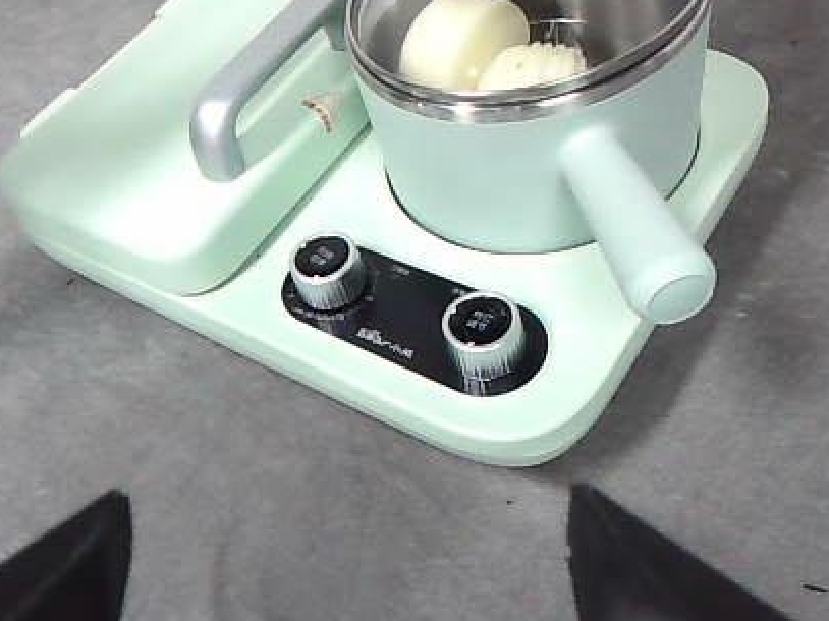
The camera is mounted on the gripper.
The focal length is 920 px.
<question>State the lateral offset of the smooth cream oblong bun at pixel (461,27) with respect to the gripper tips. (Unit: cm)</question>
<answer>5.3 centimetres right.</answer>
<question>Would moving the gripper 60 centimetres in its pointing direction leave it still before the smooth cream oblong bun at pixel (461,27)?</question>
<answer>No.</answer>
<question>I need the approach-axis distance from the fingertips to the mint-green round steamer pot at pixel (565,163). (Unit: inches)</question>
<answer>About 10.2 inches.</answer>
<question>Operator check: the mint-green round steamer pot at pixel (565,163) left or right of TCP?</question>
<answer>Right.</answer>
